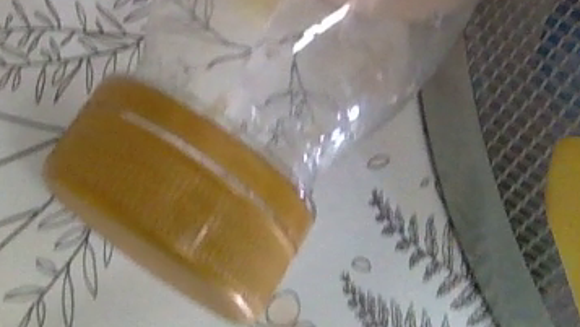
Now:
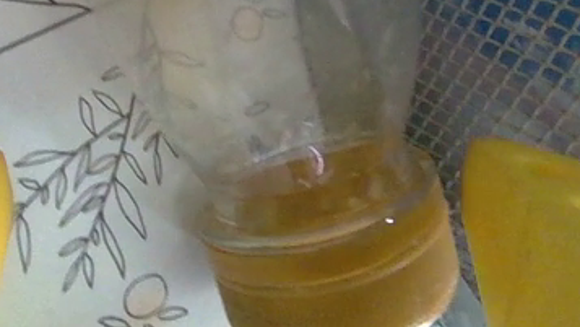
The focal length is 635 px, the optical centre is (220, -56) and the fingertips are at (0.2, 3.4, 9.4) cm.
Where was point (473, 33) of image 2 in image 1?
out of view
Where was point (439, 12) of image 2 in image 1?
[557, 93]
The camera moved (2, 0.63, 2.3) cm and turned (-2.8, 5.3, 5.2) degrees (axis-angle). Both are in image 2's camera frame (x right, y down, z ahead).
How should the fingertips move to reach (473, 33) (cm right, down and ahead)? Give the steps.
In image 1: out of view, so can't triangulate
Depth by eye ≈ 10.9 cm
Right of the camera = (x − centre x) × depth ÷ focal length = (473 − 220) × 10.9 ÷ 635 = 4.3 cm
Down from the camera = (y − centre y) × depth ÷ focal length = (33 − (-56)) × 10.9 ÷ 635 = 1.5 cm
Offset = (right, down, depth) − fingertips = (4.3, 1.5, 10.9) − (0.2, 3.4, 9.4) = (4.1, -1.9, 1.5) cm
Between the fingers? no
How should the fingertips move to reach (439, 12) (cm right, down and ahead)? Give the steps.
In image 1: (557, 93)
Lens distortion: small
With the camera's turn undone = (557, 93) rotated by (2.8, -5.3, -5.2) degrees = (492, 28)
Shift in x = 492 − 439 = 53 px
Pixels from centre = 492 − 220 = 272 px
Depth = (focal length × move right − pixels from centre × move ahead) ÷ shift = (635 × 2 − 272 × 2.3) ÷ 53 = (1270 − 625.6) ÷ 53 = 644.4 ÷ 53 = 12.2 cm
Right of the camera = (x − centre x) × depth ÷ focal length = (439 − 220) × 12.2 ÷ 635 = 4.2 cm
Down from the camera = (y − centre y) × depth ÷ focal length = (12 − (-56)) × 12.2 ÷ 635 = 1.3 cm
Offset = (right, down, depth) − fingertips = (4.2, 1.3, 12.2) − (0.2, 3.4, 9.4) = (4.0, -2.1, 2.8) cm
Between the fingers? no
